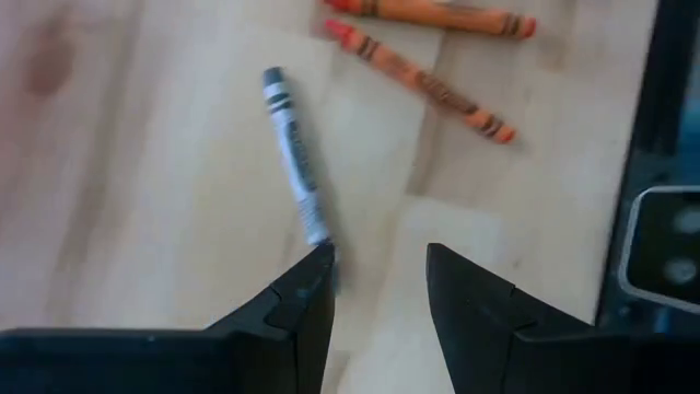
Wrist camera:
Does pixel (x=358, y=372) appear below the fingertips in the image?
yes

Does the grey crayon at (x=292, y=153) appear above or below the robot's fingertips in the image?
above

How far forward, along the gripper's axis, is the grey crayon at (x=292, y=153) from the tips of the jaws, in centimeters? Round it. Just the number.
4

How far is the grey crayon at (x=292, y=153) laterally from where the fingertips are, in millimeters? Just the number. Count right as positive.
-34

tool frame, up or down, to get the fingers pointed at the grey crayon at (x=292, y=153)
up

